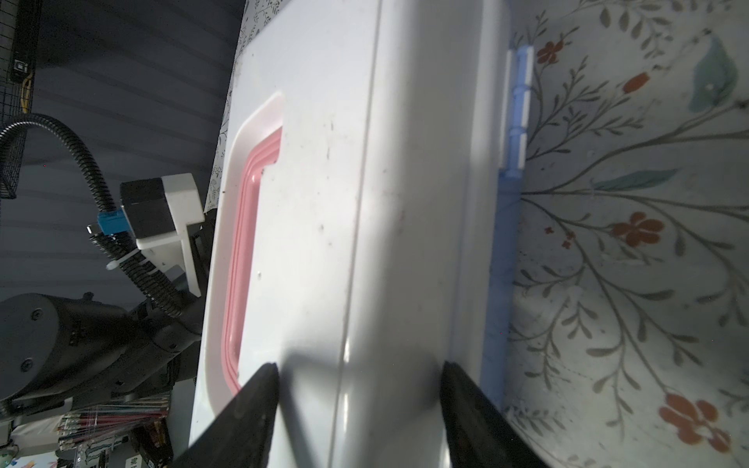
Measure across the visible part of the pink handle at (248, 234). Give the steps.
Actual size ~ 12.7 cm
Endpoints: (225, 379), (263, 140)
Apparent size = sqrt((263 - 225)**2 + (379 - 140)**2) = 242 px
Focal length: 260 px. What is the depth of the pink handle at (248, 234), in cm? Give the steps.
Depth = focal length * actual size / apparent size = 260 * 12.7 / 242 = 13.6 cm
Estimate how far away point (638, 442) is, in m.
0.117
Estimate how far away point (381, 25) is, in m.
0.072
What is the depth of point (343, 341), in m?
0.073
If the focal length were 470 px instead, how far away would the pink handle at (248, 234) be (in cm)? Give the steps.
Depth = focal length * actual size / apparent size = 470 * 12.7 / 242 = 24.7 cm
